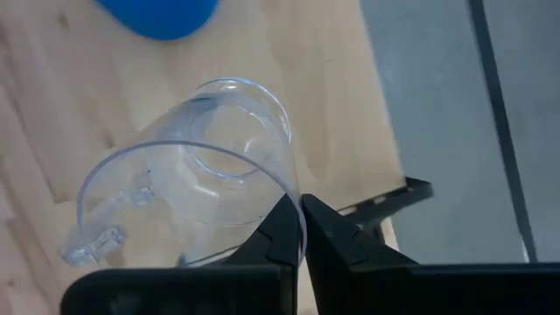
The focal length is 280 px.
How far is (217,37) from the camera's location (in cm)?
21.5

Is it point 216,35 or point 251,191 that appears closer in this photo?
point 251,191

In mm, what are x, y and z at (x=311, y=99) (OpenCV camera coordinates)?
(26, -46, 230)

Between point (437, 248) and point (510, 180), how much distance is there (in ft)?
1.67

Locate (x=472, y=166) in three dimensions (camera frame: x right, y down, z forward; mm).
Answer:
(915, 48, 1334)

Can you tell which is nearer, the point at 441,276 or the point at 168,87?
the point at 441,276

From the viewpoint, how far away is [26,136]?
328 millimetres

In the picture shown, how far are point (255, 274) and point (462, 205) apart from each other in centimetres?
156.8

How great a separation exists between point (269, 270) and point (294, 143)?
0.646 feet

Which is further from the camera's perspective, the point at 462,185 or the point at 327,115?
the point at 462,185

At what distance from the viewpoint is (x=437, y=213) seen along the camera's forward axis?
4.286 ft

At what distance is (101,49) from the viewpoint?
33.6 cm

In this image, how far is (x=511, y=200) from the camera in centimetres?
137.1

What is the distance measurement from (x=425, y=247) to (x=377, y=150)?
4.210ft

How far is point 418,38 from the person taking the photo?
127.5cm

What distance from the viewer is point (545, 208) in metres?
1.39

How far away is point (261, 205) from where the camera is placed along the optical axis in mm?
180

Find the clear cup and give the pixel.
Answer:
(188,178)
